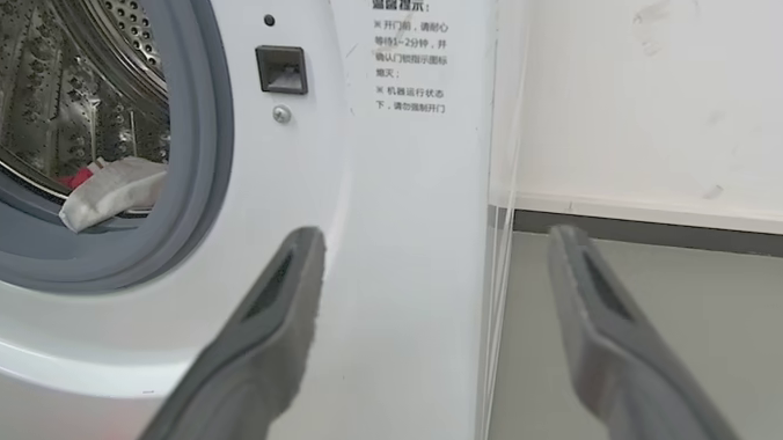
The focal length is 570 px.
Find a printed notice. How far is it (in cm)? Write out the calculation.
Location: (412, 30)
Edge pixels: (372, 54), (449, 54)
Size in pixels = 449 - 372 = 77 px
Real size ≈ 3.2 cm
Depth = focal length · real size / size in pixels = 570 · 3.2 / 77 = 23.7 cm
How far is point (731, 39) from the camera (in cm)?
74.8
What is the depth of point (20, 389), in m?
0.44
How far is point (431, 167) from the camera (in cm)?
25.5
